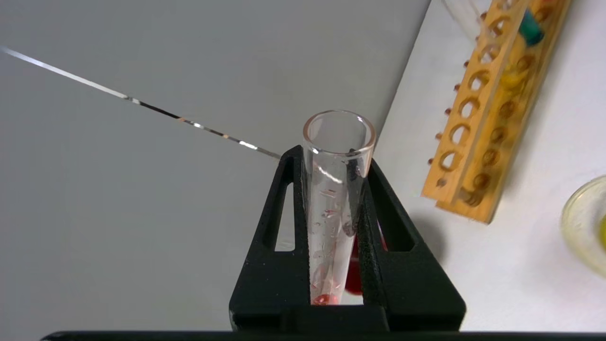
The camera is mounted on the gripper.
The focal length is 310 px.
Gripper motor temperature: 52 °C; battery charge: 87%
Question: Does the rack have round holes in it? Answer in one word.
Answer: Yes

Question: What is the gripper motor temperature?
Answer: The gripper motor temperature is 52 °C.

Question: Say the depth of the nearly empty red-stained test tube at <337, 189>.
Answer: about 10.4 cm

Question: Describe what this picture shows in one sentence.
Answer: A black gripper holds a clear tube with reddish residue inside, above a pale surface with a wooden rack and a round dish at the right.

Question: What depth does the camera see the point at <462, 177> at?
Answer: about 29.8 cm

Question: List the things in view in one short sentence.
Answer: There is a black gripper, a clear tube with red residue, a wooden rack with holes, a round dish and something red behind the gripper.

